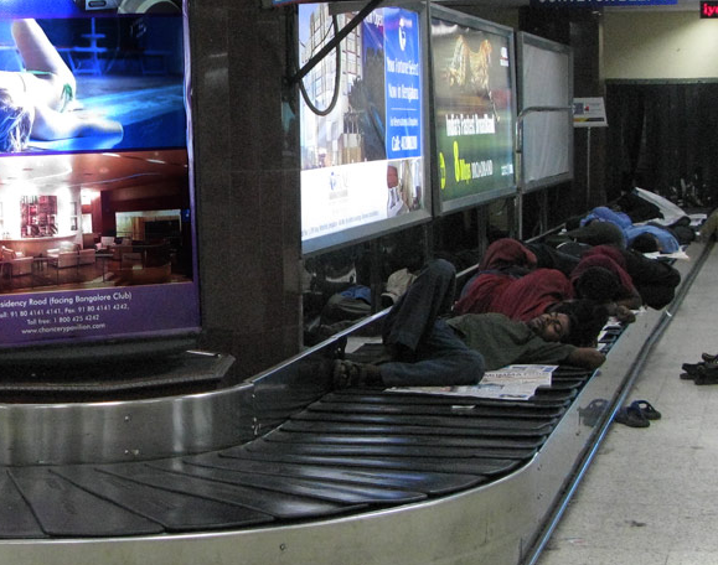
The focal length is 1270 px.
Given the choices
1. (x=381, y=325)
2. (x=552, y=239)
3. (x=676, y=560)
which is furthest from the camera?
(x=552, y=239)

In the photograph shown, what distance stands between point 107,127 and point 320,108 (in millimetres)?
1682

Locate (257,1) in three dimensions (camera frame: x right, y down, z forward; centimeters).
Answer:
(-38, -106, 481)

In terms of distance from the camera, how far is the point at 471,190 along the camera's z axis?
9.33 meters

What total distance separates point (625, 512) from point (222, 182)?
1.93 meters

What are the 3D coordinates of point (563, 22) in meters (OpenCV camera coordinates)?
(2.41, -3.06, 15.19)

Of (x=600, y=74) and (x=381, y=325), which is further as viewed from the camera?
(x=600, y=74)

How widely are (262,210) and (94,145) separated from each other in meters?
0.95

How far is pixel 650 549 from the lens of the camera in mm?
4084

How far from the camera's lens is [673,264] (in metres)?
11.2

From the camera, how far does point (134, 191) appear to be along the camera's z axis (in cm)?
426

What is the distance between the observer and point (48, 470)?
3.84 metres

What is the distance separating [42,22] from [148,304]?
101cm

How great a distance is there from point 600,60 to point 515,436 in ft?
42.4

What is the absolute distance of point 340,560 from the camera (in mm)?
3304

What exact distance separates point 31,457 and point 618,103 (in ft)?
47.2

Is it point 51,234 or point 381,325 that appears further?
point 381,325

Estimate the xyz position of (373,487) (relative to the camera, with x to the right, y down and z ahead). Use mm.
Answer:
(42, 585, 3621)

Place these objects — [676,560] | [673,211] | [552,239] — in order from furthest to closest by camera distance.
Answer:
1. [673,211]
2. [552,239]
3. [676,560]

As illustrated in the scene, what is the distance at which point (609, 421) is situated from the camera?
246 inches

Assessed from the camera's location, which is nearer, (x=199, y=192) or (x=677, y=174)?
(x=199, y=192)

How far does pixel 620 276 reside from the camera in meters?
7.62

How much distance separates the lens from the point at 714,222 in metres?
16.4
